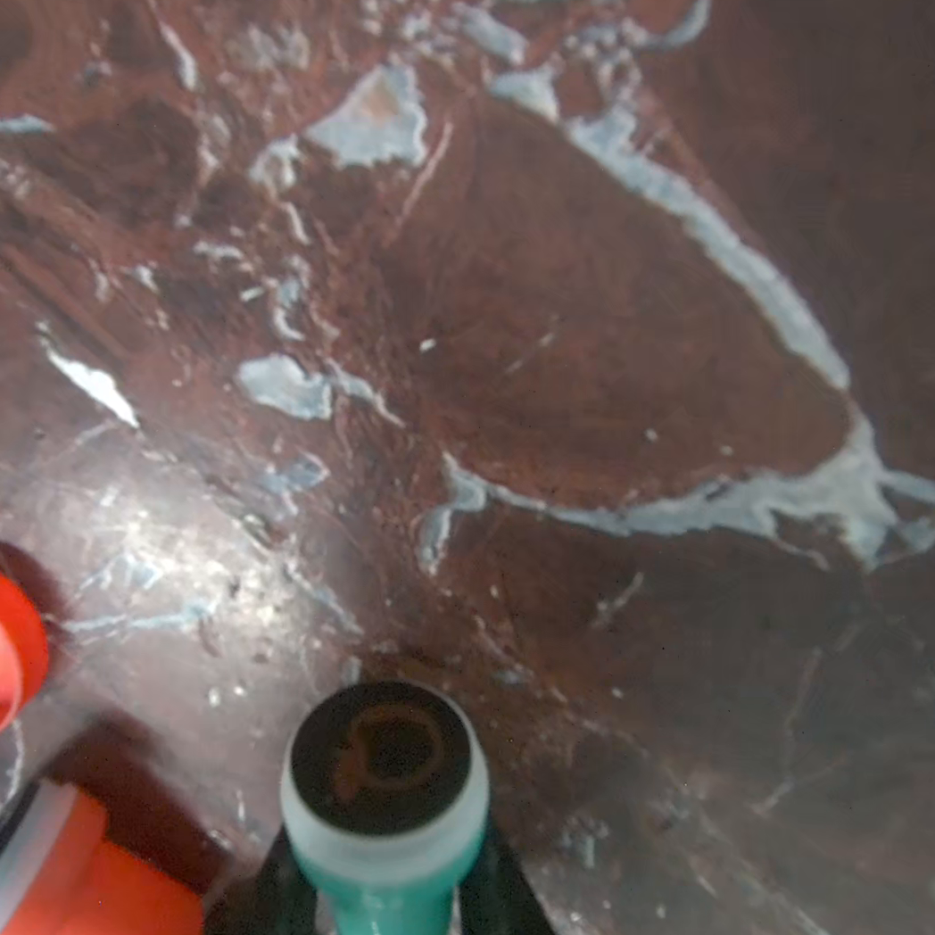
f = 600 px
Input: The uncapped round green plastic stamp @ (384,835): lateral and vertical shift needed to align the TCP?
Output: 0 millimeters to the left, then 25 millimeters up
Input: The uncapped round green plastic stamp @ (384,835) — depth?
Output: ~69 millimeters
